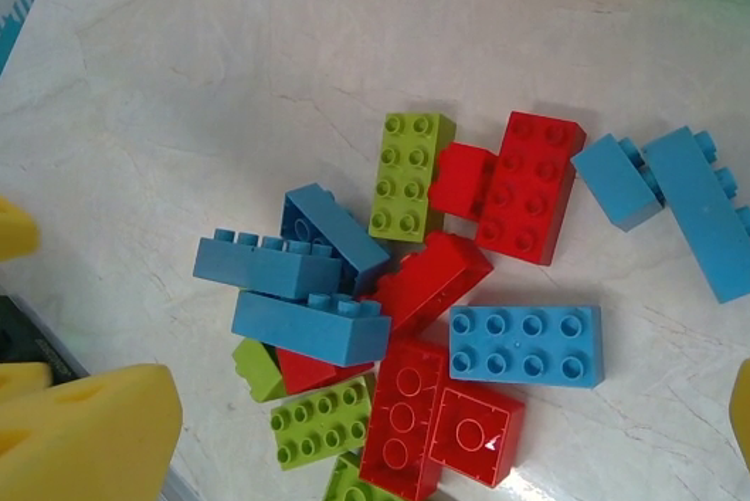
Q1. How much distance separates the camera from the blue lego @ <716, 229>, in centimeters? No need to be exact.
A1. 20

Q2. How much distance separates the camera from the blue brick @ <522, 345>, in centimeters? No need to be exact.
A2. 23

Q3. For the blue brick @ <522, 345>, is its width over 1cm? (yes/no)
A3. yes

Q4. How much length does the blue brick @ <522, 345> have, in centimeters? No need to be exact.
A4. 6

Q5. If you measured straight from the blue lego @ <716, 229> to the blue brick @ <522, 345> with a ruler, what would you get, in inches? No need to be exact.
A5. 4

